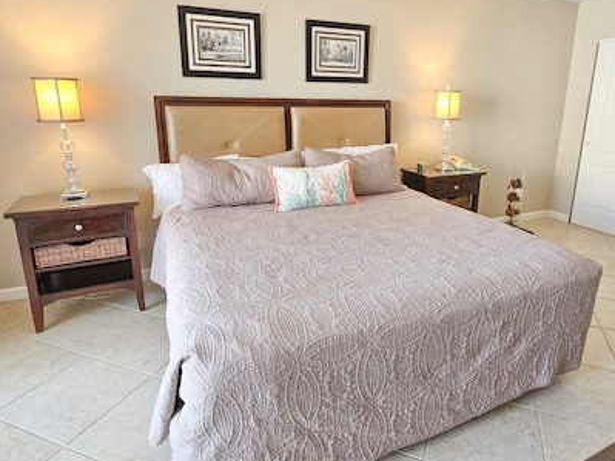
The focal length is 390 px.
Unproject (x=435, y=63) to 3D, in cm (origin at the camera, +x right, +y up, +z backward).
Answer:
(121, 157, -341)

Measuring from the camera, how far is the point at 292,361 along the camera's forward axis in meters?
1.26

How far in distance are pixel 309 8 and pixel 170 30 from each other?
1046 millimetres

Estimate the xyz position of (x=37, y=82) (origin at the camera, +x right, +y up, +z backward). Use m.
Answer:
(-1.52, 0.86, -2.30)

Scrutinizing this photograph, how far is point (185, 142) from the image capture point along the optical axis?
2.84 m

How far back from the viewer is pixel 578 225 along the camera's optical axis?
4.15 meters

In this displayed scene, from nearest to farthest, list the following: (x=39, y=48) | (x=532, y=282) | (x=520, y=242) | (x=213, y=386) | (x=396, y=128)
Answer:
(x=213, y=386) < (x=532, y=282) < (x=520, y=242) < (x=39, y=48) < (x=396, y=128)

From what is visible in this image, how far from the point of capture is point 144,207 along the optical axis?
2993mm

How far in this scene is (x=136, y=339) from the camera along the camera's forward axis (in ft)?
7.93

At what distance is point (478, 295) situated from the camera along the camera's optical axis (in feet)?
4.94

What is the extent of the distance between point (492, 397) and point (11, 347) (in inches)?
98.2

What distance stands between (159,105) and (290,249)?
63.3 inches

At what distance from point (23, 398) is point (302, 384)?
1.49 meters

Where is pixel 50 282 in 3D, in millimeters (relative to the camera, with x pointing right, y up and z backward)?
(-1550, -294, -2604)

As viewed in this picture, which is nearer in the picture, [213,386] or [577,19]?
[213,386]

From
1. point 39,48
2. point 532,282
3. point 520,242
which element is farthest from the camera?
point 39,48

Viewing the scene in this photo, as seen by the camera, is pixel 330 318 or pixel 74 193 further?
pixel 74 193

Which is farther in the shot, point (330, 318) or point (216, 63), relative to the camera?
point (216, 63)

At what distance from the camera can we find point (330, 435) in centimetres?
141

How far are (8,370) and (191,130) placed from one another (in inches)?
66.2

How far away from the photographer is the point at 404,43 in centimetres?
325

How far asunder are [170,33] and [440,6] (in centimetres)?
233

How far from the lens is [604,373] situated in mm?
1977
